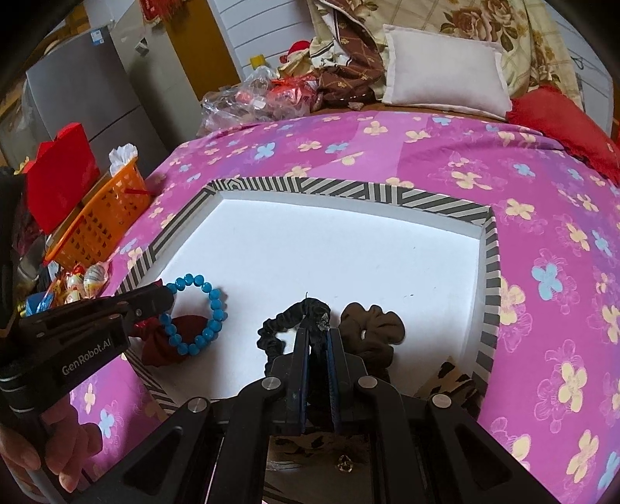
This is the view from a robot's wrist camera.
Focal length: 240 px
Q: Where in the image can you see the tray?
A: column 349, row 190
